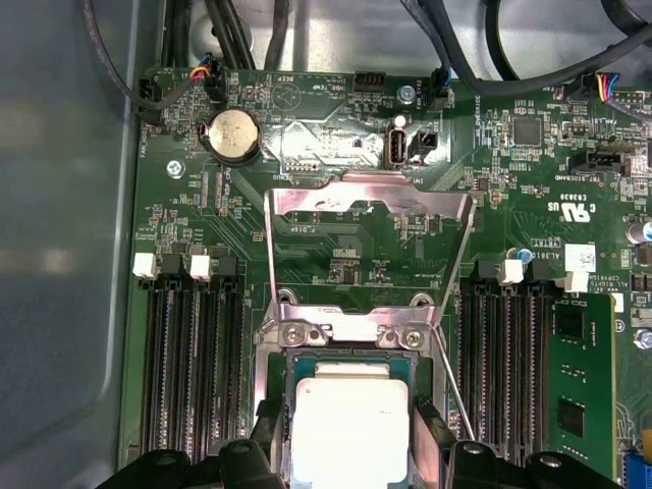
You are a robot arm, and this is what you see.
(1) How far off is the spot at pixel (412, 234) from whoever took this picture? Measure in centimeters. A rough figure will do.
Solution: About 17 centimeters
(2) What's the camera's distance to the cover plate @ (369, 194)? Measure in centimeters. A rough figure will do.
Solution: About 16 centimeters
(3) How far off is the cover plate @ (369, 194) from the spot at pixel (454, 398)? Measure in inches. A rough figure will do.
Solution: About 3 inches
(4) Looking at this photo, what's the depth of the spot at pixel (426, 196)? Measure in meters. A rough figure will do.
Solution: About 0.16 meters
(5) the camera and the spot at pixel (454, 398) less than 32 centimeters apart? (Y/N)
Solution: Y
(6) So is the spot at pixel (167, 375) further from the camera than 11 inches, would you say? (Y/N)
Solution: N
